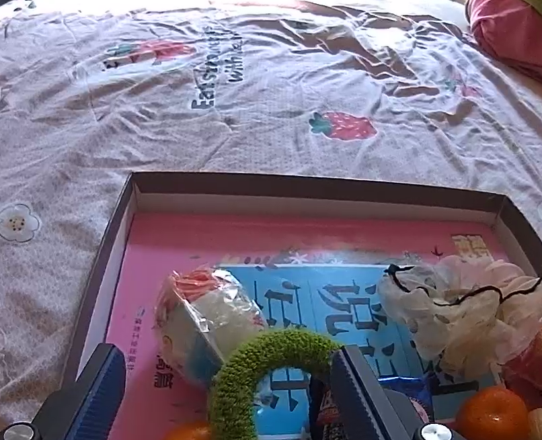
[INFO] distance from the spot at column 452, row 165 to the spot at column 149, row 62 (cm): 36.9
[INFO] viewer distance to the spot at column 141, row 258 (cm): 25.4
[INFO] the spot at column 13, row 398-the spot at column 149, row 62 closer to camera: spot at column 13, row 398
